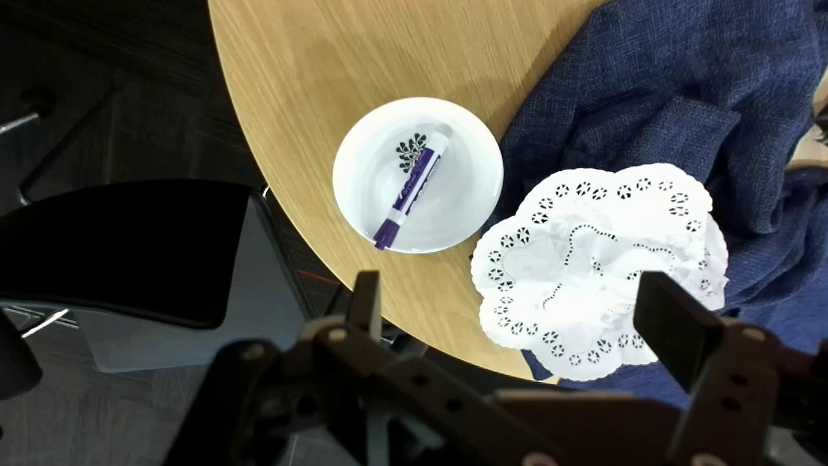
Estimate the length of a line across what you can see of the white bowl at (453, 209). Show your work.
Actual size: about 14.9 cm
Opposite edges: (333, 175), (502, 175)
Size in pixels = 502 - 333 = 169 px
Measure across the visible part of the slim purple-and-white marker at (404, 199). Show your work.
Actual size: about 11.8 cm
Opposite edges: (377, 247), (442, 134)
Size in pixels = sqrt((442 - 377)^2 + (247 - 134)^2) = 130 px
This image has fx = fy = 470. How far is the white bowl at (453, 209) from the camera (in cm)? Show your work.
Distance = focal length * actual size / size in pixels = 470 * 14.9 / 169 = 41.4 cm
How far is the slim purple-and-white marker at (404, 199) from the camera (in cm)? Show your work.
Distance = focal length * actual size / size in pixels = 470 * 11.8 / 130 = 42.7 cm
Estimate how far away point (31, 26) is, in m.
1.06
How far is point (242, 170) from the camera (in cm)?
124.6
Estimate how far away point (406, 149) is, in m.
0.44
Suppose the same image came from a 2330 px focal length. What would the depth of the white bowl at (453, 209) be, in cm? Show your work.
Distance = focal length * actual size / size in pixels = 2330 * 14.9 / 169 = 205.4 cm
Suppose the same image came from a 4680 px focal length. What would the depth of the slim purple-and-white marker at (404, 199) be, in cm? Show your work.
Distance = focal length * actual size / size in pixels = 4680 * 11.8 / 130 = 424.8 cm
